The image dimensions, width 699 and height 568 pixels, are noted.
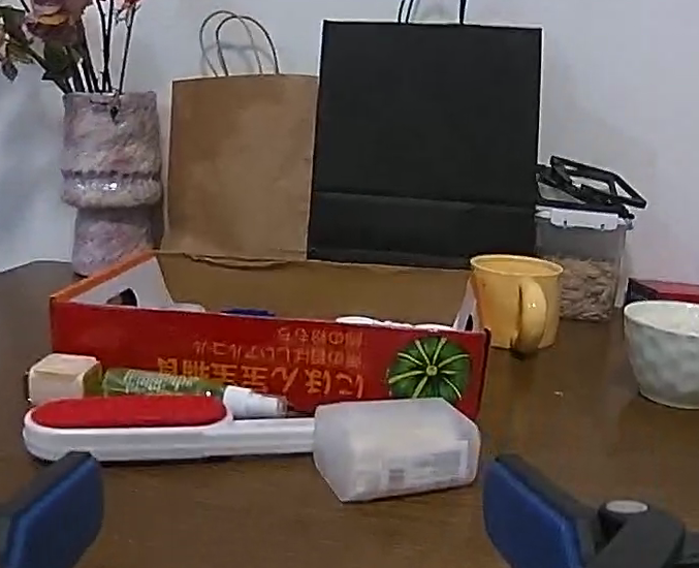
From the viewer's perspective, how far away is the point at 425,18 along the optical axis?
922mm

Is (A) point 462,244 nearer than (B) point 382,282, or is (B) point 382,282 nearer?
(B) point 382,282

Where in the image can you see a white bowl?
(687, 349)

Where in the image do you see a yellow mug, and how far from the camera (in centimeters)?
(515, 297), 72.1 centimeters

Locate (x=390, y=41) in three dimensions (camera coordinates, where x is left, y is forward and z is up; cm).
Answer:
(-4.8, 83.7, 27.2)

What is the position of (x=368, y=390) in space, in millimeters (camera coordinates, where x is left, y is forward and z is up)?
(-13, 543, -76)

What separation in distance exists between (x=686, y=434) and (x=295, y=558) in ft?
1.071

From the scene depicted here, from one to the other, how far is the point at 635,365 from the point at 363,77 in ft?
1.456

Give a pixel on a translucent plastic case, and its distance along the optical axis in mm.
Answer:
(392, 448), 424 mm

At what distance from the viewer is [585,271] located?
849 millimetres

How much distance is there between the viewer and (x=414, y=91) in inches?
33.09

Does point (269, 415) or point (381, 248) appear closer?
point (269, 415)

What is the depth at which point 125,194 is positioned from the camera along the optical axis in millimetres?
935

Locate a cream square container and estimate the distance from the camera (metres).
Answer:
[63, 373], 0.516 metres

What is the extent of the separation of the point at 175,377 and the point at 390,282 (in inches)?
11.52

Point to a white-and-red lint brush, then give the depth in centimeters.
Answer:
[150, 427], 45.1 centimeters

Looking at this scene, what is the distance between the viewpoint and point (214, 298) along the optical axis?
0.780 metres

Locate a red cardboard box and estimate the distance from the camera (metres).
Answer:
(263, 355), 0.546 metres

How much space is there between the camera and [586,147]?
918 millimetres

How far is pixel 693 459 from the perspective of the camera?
0.491 m

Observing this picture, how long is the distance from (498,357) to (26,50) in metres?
0.691

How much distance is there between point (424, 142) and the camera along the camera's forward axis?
0.847 metres

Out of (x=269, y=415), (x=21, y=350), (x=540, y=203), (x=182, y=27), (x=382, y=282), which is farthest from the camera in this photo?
(x=182, y=27)
